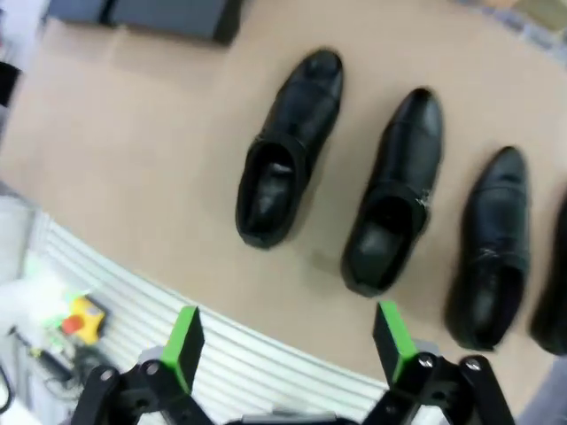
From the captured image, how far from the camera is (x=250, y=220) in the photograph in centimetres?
36.6

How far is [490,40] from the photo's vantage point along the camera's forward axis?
0.37 m

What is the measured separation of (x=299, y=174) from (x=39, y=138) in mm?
541

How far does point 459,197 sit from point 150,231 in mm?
445

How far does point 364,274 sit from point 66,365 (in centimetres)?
78.8

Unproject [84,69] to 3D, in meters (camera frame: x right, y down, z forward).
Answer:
(-0.375, -0.277, 0.477)

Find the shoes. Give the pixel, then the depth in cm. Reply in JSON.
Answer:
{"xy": [283, 146], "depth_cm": 32.9}

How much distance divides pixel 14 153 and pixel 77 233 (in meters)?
0.28

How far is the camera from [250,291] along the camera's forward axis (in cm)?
43.6

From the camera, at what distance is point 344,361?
0.42 metres

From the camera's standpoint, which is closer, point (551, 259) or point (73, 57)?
point (551, 259)

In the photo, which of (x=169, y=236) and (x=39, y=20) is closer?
(x=169, y=236)

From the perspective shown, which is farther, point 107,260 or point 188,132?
point 107,260

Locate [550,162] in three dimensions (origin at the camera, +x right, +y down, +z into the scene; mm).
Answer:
(404, -83, 365)

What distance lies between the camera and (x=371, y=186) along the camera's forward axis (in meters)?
0.34

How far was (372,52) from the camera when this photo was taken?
0.40 meters

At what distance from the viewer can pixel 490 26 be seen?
1.222ft

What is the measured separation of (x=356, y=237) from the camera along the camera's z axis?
0.33m
